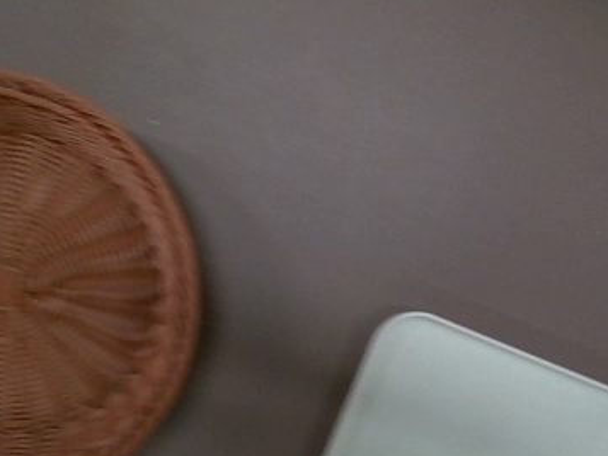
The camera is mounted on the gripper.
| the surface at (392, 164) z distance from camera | 19.0 in |
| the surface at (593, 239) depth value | 18.7 in |
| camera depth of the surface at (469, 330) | 18.8 in |
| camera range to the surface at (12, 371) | 19.3 in |
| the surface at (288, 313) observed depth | 19.3 in |
